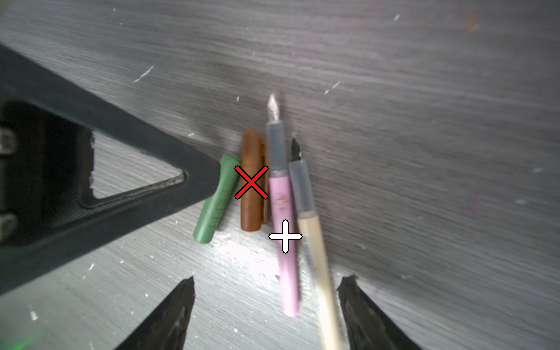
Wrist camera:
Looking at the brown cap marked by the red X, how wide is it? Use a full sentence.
The brown cap marked by the red X has a width of 17 millimetres.
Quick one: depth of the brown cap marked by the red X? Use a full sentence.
The depth at the brown cap marked by the red X is 119 millimetres.
